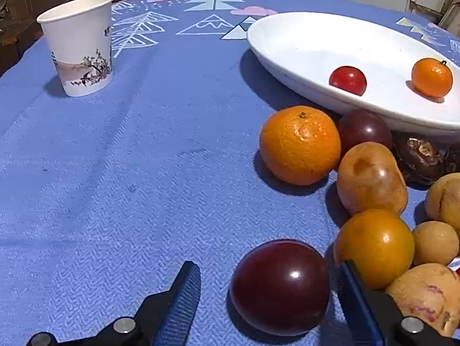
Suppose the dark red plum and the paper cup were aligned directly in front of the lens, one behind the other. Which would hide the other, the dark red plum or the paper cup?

the dark red plum

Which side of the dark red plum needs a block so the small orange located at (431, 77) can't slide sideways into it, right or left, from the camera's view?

right

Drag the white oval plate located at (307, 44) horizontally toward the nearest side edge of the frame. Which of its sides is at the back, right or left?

left

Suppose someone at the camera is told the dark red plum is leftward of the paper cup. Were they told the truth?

no

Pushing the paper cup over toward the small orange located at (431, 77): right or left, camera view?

right

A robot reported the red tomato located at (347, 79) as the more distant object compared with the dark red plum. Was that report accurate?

yes

